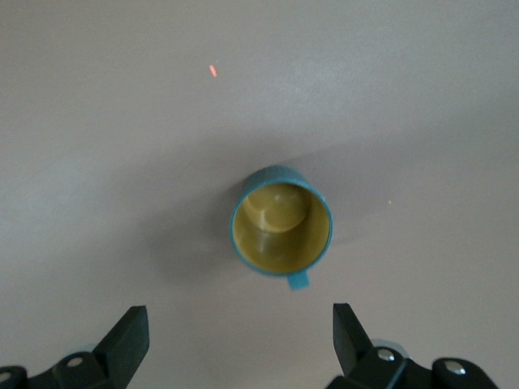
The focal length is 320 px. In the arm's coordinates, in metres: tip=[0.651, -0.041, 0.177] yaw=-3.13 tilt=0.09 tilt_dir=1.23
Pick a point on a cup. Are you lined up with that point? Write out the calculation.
Cup: at (281, 222)
Spot straight below the gripper: (254, 218)
Offset right in the image ≈ 0.029 m
Offset up in the image ≈ -0.005 m
Image right, in the arm's axes = (cos(yaw), sin(yaw)) = (cos(-3.13), sin(-3.13)) = (-1.000, -0.012)
Image up, in the arm's axes = (-sin(yaw), cos(yaw)) = (0.012, -1.000)
Move = offset right × image right + offset up × image up = 0.029 × (-1.000, -0.012) + (-0.005) × (0.012, -1.000) = (-0.029, 0.005) m
Target = tip + move = (0.651, -0.041) + (-0.029, 0.005) = (0.622, -0.036) m
Length of the move = √((-0.029)² + 0.005²) = 0.029 m
Lined up (within 0.02 m)? 0.029 ≥ 0.02, so no
